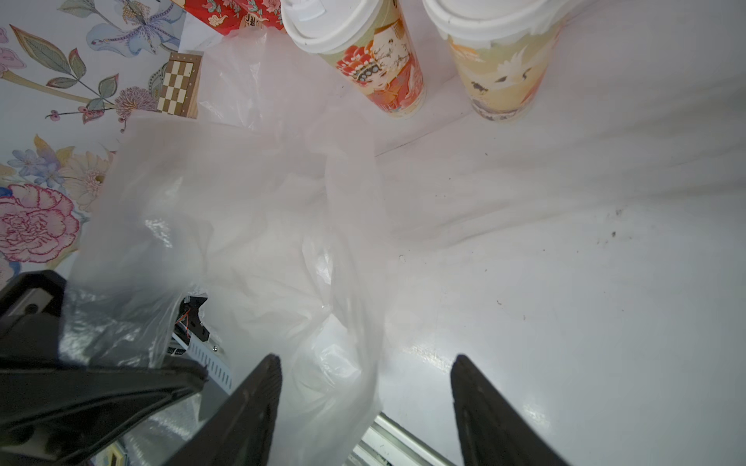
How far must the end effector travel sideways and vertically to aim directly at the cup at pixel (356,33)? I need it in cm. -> Left by 0.8 cm, up by 11.8 cm
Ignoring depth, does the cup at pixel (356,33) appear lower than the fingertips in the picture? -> No
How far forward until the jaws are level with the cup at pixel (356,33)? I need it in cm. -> 15.6 cm
